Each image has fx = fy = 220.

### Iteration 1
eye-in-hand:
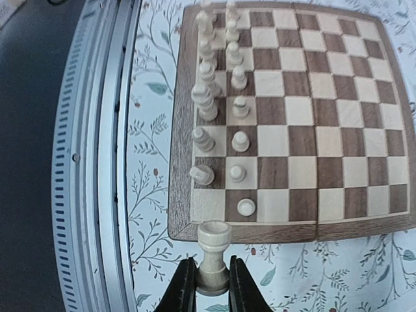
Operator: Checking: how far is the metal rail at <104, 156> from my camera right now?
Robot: 25.4 centimeters

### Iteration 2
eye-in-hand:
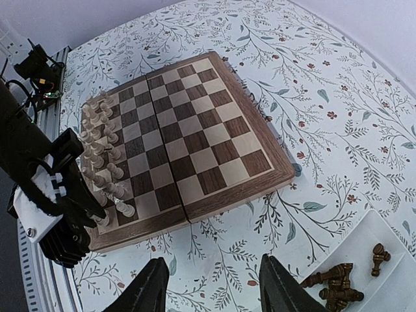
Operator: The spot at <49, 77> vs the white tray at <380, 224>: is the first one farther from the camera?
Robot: yep
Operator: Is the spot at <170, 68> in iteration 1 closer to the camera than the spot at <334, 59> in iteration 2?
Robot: yep
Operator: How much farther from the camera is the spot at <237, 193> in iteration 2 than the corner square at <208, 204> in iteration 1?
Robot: 5.5 centimeters
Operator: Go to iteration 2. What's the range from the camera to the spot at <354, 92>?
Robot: 33.9 centimeters
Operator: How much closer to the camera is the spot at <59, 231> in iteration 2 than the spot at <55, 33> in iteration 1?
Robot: 19.7 centimeters
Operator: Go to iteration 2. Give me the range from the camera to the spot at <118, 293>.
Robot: 23.6 centimeters
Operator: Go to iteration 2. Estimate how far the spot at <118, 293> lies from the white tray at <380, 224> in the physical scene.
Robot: 34.8 centimeters
